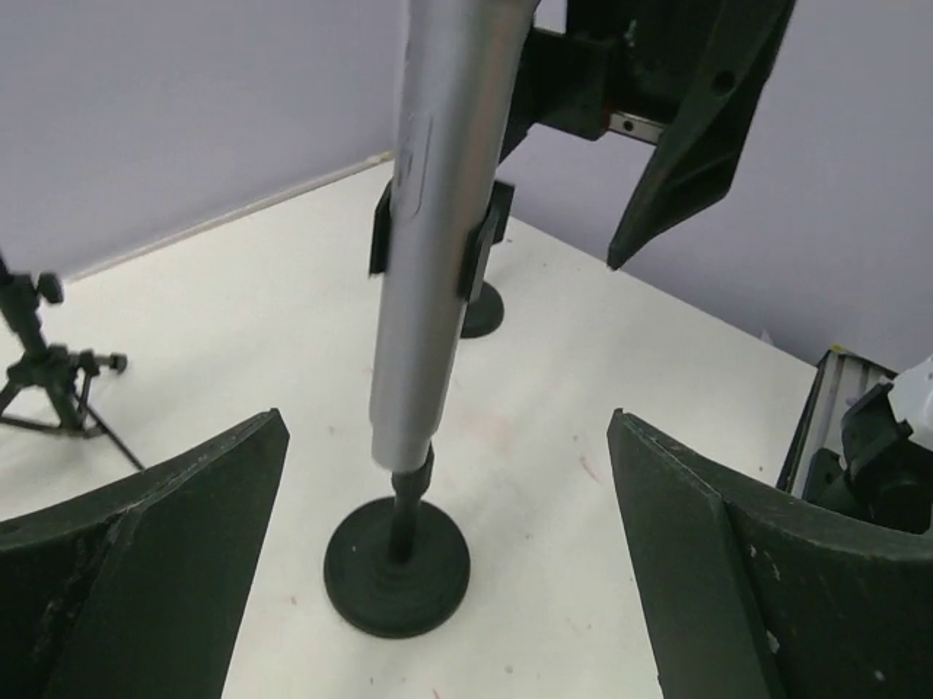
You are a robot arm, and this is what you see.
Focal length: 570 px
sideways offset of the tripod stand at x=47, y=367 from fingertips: 295 mm left
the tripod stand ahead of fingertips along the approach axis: 171 mm
